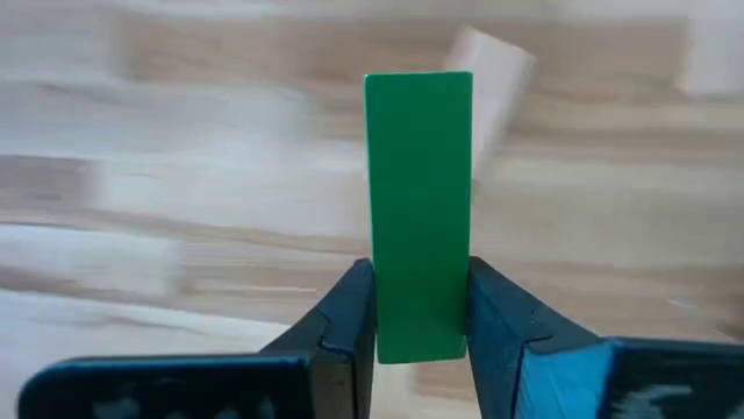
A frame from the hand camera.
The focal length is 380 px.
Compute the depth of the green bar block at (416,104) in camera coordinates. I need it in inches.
Around 3.4 in.

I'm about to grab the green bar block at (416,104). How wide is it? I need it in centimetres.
Around 2.4 cm.

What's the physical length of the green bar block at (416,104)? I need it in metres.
Around 0.070 m.

